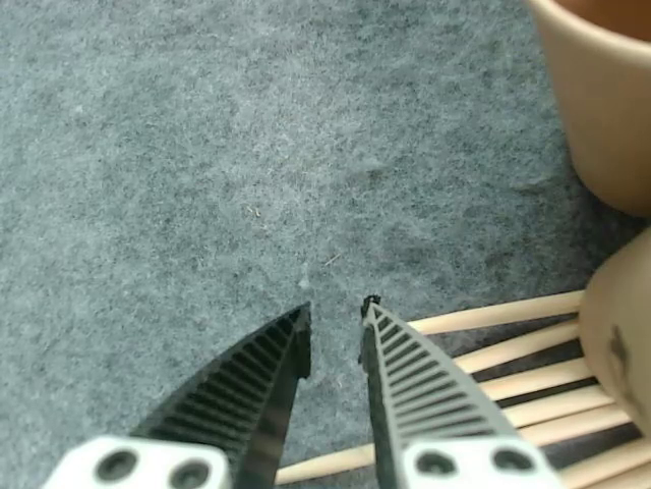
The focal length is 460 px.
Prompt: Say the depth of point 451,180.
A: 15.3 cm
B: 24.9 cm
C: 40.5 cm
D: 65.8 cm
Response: A

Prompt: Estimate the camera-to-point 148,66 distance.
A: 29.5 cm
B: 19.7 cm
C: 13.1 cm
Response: B

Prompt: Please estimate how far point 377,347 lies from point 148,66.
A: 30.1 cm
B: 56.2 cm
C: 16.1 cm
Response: C

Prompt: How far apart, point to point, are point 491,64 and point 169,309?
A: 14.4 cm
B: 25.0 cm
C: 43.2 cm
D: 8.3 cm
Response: A

